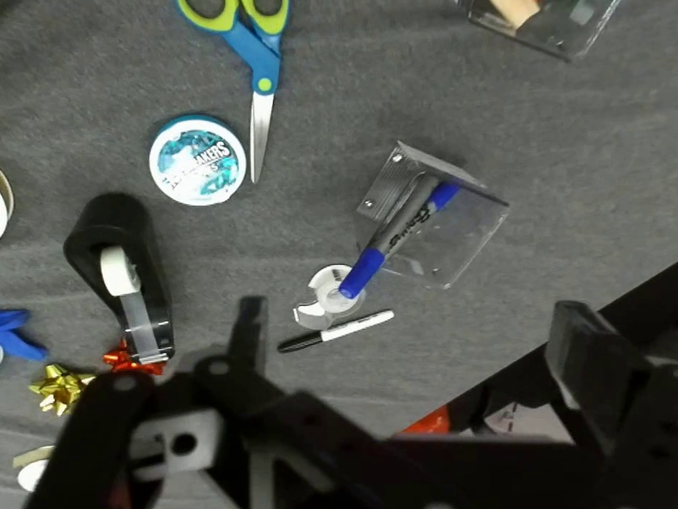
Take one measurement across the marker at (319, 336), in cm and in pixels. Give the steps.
Actual size ≈ 14.1 cm
Opposite edges: (277, 350), (393, 314)
Apparent size = √((393 - 277)² + (350 - 314)²) = 121 px
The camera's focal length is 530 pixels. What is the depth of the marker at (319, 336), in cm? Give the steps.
Depth = focal length · actual size / apparent size = 530 · 14.1 / 121 = 61.8 cm
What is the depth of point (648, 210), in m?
0.59
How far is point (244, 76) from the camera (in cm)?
41.7
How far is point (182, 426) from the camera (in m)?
0.11
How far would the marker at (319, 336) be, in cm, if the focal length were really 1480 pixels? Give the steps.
Depth = focal length · actual size / apparent size = 1480 · 14.1 / 121 = 172.5 cm
